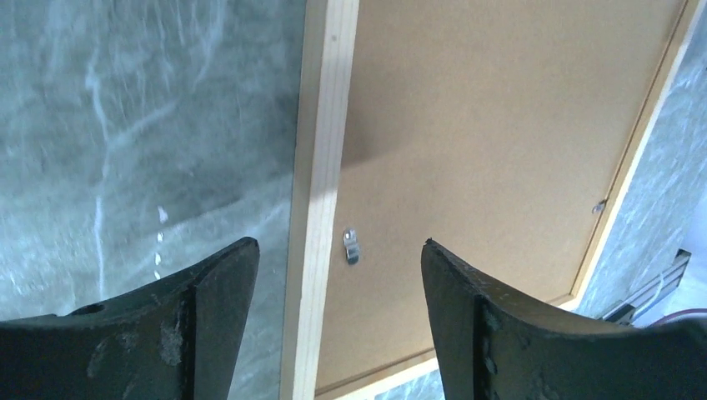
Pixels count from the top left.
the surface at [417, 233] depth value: 23.3cm
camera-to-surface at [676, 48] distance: 30.6cm
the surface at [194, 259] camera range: 17.1cm
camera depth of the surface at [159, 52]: 13.4cm
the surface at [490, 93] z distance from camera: 21.8cm
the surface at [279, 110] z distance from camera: 16.6cm
